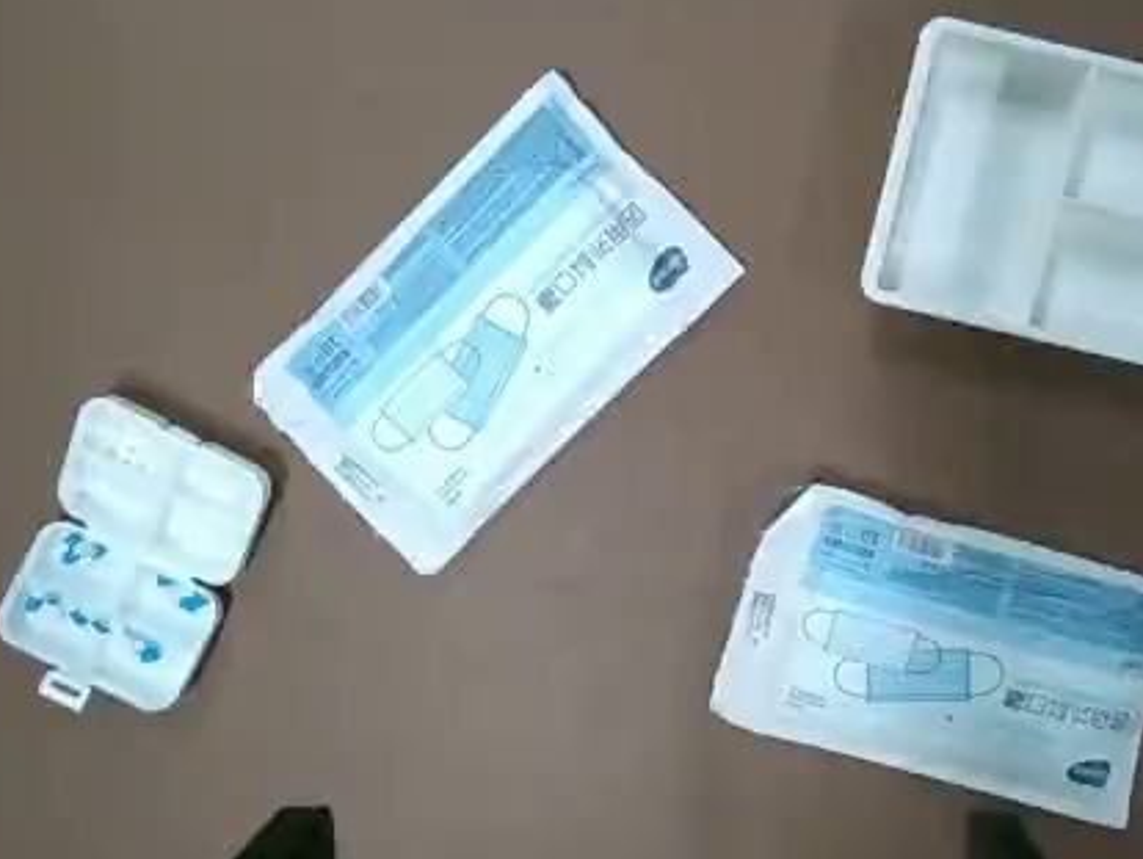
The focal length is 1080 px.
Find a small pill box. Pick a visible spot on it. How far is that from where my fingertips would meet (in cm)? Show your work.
Where the fingertips would meet: at (657, 827), depth ~ 15.6 cm
Small pill box: at (111, 600), depth ~ 60.2 cm
Ahead = object depth - fingertip depth = 60.2 - 15.6 = 44.6 cm
Right of the fingertips ~ -33.3 cm
Down from the fingertips ~ 1.8 cm
Distance = sqrt(ahead**2 + right**2 + down**2) = sqrt(44.6**2 + (-33.3)**2 + 1.8**2) = 55.7 cm
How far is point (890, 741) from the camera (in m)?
0.600
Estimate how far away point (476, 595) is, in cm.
60.6
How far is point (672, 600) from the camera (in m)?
0.603
